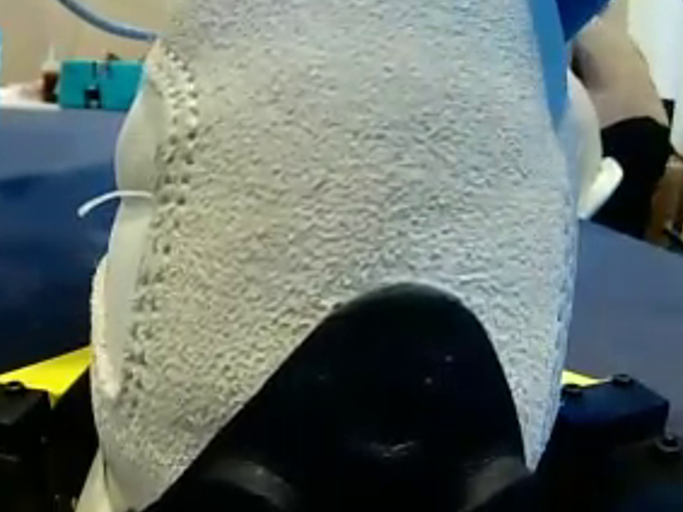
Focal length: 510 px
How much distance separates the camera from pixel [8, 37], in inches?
approx. 77.1 inches

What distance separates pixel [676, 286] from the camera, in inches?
approx. 11.6 inches

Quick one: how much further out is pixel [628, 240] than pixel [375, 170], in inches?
approx. 13.6 inches

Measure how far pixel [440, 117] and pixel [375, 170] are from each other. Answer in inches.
approx. 0.4 inches

